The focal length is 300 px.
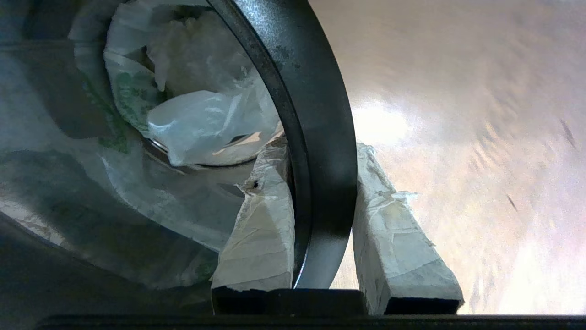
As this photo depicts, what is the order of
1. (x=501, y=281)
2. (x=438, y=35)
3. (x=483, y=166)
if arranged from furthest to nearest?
(x=501, y=281) → (x=483, y=166) → (x=438, y=35)

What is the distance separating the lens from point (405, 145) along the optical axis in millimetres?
776

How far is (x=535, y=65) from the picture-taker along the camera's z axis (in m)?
0.745

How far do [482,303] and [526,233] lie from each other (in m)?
0.305

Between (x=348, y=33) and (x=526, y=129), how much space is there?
1.913 ft

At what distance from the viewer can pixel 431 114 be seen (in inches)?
29.61

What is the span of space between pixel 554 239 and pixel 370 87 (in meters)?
0.860

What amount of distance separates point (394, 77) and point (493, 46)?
254 millimetres

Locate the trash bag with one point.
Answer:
(201, 123)

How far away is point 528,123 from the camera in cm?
80.7

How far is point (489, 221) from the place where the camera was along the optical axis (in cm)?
91.8

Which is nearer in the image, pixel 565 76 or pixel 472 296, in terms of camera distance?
pixel 565 76

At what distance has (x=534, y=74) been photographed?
29.71 inches

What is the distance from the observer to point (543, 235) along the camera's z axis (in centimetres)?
97.3

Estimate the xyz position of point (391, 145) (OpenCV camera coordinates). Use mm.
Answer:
(254, -56, 771)

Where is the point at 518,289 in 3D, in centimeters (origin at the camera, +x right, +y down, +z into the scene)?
(80.8, 44.0, 105.4)

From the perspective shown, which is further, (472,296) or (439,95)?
(472,296)

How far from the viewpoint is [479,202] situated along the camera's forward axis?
0.884 m
